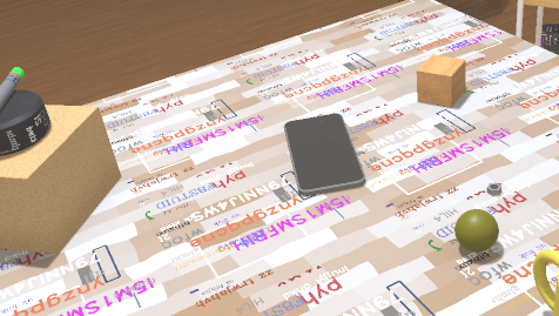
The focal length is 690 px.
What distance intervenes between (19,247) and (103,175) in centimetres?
11.9

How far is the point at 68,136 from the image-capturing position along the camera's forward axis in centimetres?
72.8

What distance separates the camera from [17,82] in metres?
0.757

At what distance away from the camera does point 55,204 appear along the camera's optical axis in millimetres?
713

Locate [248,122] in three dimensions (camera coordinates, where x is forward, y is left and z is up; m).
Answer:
(0.896, 0.040, 0.045)

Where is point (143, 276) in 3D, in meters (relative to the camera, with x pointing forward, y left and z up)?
(0.674, 0.131, -0.115)

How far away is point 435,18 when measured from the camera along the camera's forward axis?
3.583 feet

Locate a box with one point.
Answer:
(26,185)

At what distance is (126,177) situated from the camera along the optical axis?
82.6cm

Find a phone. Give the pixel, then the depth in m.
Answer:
(323, 155), 0.792 m

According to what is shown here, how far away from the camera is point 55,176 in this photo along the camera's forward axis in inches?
28.00

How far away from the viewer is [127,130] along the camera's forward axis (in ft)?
3.025

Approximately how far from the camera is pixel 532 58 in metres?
0.936
